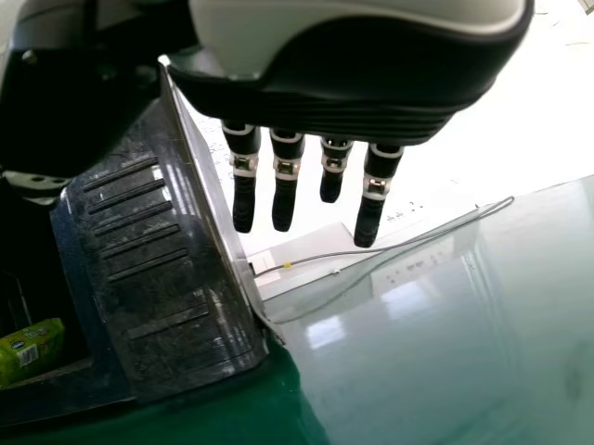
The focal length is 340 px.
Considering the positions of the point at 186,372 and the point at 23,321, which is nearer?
the point at 186,372

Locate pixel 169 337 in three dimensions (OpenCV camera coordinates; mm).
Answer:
(-98, 97, 215)

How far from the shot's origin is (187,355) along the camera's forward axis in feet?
0.703

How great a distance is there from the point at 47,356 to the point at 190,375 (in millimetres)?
262

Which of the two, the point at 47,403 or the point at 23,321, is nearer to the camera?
the point at 47,403

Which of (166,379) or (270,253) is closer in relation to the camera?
(166,379)

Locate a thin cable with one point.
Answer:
(399,243)

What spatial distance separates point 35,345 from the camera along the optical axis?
288mm

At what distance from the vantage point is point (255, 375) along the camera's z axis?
242 millimetres

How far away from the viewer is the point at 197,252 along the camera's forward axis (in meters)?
0.232

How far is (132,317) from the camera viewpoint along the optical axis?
0.214m

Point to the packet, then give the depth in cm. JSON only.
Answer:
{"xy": [32, 350], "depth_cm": 27.9}

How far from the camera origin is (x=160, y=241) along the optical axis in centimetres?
22.8

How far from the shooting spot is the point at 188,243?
0.232 m

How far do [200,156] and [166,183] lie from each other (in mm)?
49

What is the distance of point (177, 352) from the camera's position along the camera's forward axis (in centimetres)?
21.4

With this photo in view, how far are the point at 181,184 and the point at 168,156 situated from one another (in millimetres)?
24

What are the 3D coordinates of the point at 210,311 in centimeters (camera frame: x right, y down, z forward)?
(-6.9, 7.8, 22.5)

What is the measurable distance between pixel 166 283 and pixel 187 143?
106 mm
